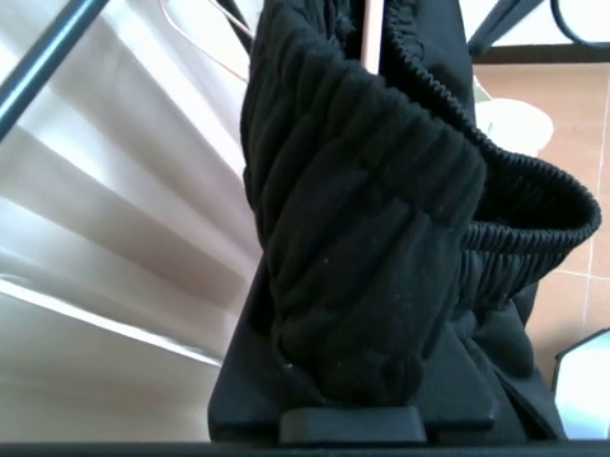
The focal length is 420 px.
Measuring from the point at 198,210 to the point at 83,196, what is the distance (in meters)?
0.288

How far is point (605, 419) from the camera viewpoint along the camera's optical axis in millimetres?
858

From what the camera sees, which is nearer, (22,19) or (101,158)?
(22,19)

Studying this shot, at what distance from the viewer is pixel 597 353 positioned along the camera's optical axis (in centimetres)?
89.6

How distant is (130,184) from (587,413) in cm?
103.3

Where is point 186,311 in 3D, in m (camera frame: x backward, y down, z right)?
(-0.966, 0.195, -0.278)

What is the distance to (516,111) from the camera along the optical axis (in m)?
1.123

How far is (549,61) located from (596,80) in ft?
0.584

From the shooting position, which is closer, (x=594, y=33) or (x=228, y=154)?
(x=228, y=154)

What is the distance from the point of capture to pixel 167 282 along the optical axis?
914 millimetres

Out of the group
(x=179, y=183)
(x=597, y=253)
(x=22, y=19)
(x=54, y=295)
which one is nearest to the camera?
(x=22, y=19)

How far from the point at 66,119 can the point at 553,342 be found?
4.154ft

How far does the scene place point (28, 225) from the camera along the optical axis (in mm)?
624

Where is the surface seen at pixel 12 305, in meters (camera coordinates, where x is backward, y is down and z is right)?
(-0.614, 0.117, -0.443)

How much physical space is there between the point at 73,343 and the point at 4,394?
4.72 inches

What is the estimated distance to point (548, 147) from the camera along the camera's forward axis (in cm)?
140.2

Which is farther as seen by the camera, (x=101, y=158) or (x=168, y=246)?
(x=168, y=246)

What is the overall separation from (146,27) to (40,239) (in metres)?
0.399

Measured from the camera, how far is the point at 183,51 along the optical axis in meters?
0.806

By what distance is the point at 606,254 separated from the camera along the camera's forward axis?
119.3cm

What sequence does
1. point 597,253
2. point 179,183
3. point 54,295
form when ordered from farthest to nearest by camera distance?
point 597,253
point 179,183
point 54,295

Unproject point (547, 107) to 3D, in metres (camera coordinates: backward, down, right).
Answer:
(-1.472, -0.430, 0.857)

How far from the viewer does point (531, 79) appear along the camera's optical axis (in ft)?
5.083
